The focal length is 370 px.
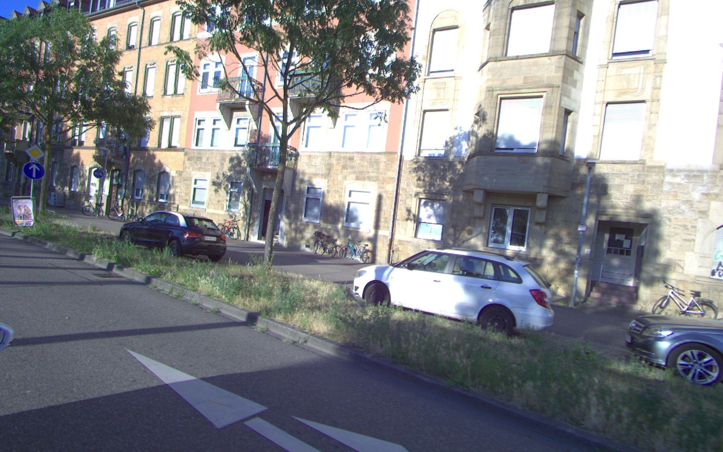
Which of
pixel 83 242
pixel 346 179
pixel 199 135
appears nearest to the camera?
pixel 83 242

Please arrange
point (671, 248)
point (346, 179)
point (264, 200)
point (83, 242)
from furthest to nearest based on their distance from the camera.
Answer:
1. point (264, 200)
2. point (346, 179)
3. point (671, 248)
4. point (83, 242)

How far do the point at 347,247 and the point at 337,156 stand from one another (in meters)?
4.44

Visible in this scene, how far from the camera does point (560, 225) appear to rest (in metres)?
14.0

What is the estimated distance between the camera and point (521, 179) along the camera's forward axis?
13743mm

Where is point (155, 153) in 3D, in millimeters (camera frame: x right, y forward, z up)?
(-14227, 25449, 5413)

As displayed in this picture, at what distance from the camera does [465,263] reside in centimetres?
756

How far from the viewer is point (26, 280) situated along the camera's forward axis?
6.51 meters

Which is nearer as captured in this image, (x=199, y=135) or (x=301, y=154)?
(x=301, y=154)

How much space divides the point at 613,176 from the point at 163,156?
2545 cm

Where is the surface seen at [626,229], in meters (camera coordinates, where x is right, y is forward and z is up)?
(10.12, 14.27, 0.23)

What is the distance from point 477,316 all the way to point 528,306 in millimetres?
925

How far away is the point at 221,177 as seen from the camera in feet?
73.7

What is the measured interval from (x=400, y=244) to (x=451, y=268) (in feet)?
31.2

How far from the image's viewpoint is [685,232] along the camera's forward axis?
40.4 ft

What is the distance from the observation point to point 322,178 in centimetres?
1901

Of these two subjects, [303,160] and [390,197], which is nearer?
[390,197]

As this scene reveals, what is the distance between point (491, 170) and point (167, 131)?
2185 centimetres

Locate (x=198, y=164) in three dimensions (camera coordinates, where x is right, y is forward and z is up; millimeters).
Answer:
(-10395, 23424, 4365)

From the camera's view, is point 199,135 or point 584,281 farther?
point 199,135

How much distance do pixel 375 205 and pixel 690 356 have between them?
13145 mm

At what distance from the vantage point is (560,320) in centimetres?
988

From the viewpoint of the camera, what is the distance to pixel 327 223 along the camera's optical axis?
61.7 feet
